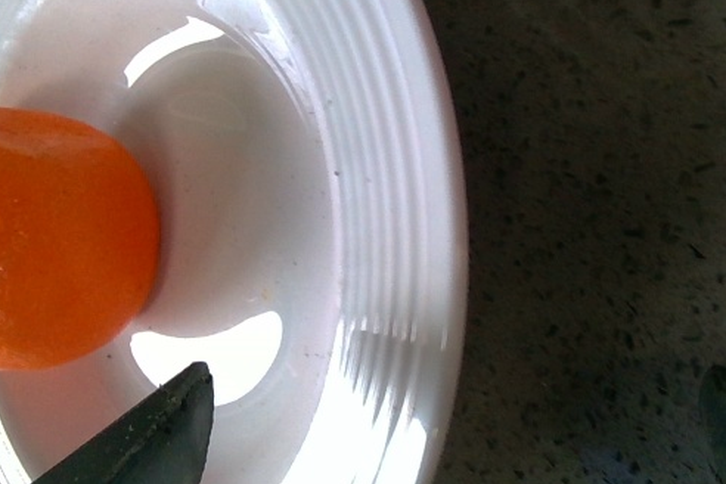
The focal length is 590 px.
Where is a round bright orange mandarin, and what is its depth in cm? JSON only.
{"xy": [46, 205], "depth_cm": 14.5}
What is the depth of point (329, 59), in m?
0.107
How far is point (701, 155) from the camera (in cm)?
10.3
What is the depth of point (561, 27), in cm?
11.5
